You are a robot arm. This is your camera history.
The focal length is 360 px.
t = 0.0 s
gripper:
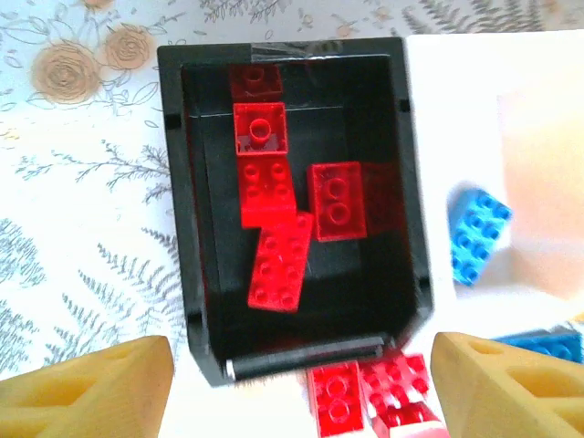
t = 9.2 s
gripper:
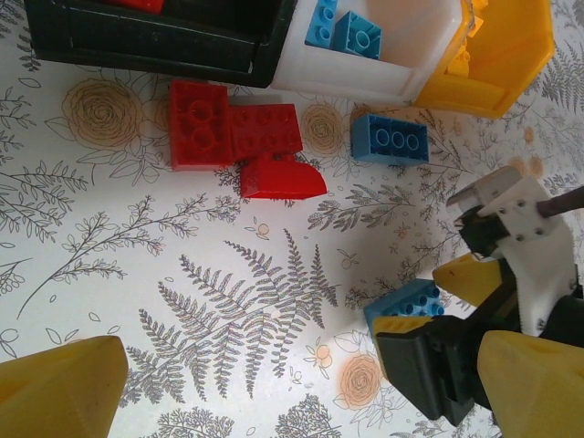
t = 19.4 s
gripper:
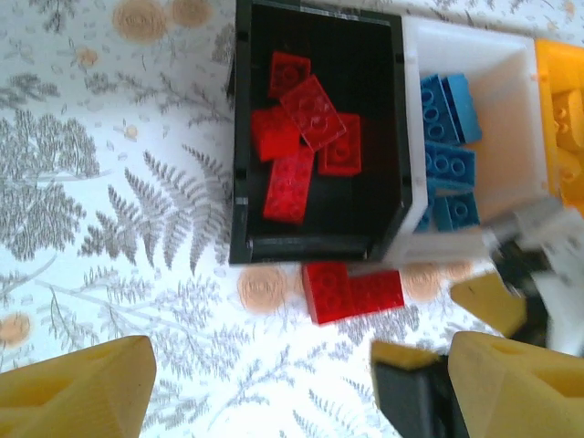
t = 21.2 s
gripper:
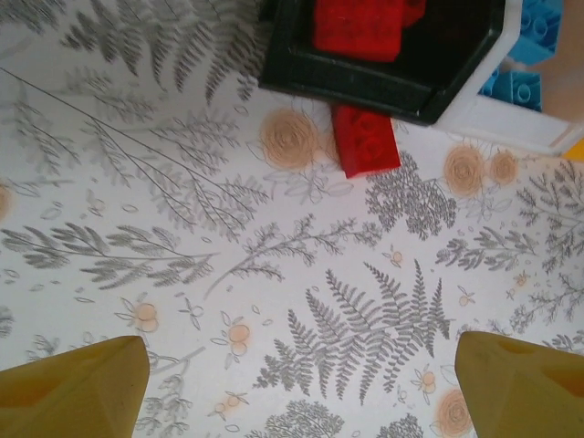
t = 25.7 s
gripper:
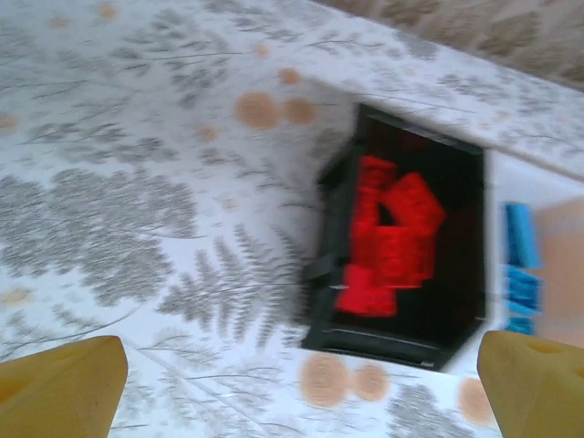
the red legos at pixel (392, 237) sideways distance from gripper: 3.0 inches to the right.
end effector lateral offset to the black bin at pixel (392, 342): 2.7 inches to the right.
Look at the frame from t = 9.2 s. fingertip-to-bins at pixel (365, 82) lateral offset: 1.8 inches to the right.
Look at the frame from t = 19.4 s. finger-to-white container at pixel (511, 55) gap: 12.5 inches.
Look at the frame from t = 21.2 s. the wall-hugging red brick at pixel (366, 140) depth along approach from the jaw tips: 6.3 inches.
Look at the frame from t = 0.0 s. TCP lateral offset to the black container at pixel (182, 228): 2.1 inches to the left.
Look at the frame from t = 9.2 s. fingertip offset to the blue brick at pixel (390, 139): 2.8 inches to the right, 0.3 inches up, 8.1 inches forward.
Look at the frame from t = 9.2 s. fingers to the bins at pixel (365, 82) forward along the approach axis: 7.6 inches.
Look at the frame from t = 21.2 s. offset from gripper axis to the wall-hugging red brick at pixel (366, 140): 1.7 inches to the right, 0.7 inches up.
